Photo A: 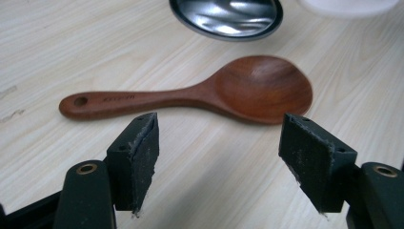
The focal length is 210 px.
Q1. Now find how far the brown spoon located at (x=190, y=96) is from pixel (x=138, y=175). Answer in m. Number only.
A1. 0.108

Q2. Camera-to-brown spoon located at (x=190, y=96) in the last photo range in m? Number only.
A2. 0.174

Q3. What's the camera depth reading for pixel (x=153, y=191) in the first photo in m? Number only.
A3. 0.146

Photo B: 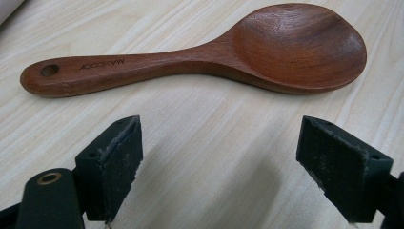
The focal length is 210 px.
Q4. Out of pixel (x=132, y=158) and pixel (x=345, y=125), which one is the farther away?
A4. pixel (x=345, y=125)

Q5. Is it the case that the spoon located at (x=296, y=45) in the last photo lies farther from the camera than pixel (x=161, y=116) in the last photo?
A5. yes

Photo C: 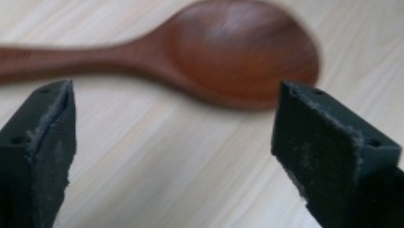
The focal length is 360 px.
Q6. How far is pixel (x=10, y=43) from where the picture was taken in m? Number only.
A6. 0.173

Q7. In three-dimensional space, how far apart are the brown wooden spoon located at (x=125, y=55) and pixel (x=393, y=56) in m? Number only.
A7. 0.182

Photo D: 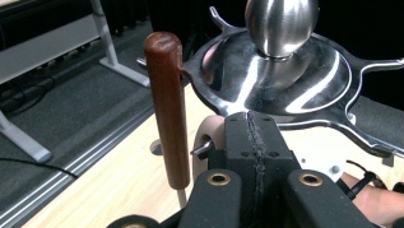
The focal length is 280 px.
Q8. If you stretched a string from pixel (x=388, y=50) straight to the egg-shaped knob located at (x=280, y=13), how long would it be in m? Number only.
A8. 1.425

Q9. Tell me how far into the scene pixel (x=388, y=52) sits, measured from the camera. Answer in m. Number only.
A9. 1.241

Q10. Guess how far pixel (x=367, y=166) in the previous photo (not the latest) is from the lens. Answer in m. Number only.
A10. 0.077

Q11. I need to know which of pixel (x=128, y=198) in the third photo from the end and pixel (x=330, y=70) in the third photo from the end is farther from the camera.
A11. pixel (x=330, y=70) in the third photo from the end

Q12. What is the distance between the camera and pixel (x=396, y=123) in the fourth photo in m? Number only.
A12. 1.503

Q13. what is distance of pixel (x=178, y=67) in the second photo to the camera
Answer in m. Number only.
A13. 0.128

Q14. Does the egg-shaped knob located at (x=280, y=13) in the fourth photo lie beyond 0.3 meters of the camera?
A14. no

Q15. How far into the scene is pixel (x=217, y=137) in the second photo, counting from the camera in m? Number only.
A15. 0.119

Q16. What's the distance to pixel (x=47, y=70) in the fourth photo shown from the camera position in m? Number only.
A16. 2.039

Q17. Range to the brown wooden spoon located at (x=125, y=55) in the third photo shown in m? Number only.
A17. 0.176

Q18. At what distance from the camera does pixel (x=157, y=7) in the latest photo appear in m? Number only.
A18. 1.551

